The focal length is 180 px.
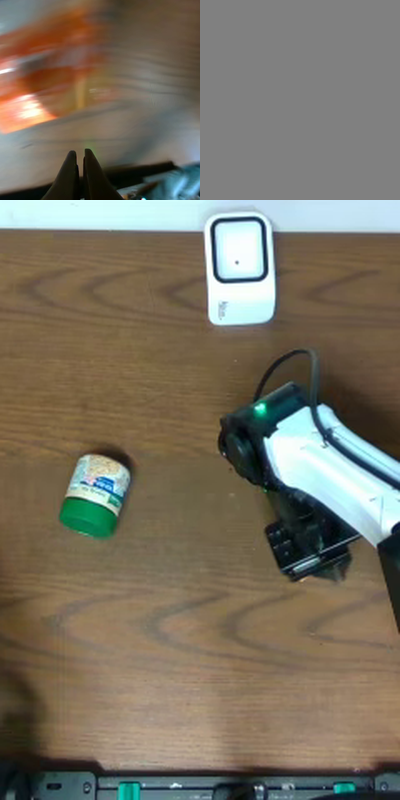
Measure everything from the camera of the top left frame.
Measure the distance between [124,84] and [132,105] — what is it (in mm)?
35

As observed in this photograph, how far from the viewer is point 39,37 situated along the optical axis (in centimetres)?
8.1

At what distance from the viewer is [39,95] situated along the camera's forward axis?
11.1 centimetres

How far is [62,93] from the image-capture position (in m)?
0.118

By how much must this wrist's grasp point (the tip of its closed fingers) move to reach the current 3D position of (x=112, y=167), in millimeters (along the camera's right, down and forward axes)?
(32, 78, 211)

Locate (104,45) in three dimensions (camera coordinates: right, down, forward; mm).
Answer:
(2, -30, 101)

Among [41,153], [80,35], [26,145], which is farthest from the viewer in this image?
[41,153]

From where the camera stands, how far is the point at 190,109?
217mm

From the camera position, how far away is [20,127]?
0.129 meters

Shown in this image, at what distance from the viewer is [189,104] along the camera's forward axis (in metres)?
0.205

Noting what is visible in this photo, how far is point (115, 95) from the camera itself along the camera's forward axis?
0.142m

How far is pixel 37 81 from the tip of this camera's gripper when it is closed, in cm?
5.2

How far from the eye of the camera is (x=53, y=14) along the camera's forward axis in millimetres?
76

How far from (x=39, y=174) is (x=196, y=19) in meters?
0.222

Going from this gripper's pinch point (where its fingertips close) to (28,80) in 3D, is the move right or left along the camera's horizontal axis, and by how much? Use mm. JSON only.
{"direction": "left", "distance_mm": 28}

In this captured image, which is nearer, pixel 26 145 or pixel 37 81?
pixel 37 81

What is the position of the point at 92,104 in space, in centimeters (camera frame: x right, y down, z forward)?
(-0.6, 0.3, 14.0)

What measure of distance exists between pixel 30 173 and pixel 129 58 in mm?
176

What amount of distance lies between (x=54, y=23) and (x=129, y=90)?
8.2 cm

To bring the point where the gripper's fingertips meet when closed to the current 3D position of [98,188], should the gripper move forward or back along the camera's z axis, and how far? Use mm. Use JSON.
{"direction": "back", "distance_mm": 34}

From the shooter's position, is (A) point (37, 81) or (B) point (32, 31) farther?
(A) point (37, 81)

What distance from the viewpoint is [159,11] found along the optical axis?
97 millimetres

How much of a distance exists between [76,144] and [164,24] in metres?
0.136

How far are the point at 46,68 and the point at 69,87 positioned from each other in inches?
0.93

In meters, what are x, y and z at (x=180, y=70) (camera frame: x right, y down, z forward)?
(0.061, -0.023, 0.148)

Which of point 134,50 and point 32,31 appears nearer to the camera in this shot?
point 32,31

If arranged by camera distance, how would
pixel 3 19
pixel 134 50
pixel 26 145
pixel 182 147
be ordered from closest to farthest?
1. pixel 3 19
2. pixel 134 50
3. pixel 26 145
4. pixel 182 147
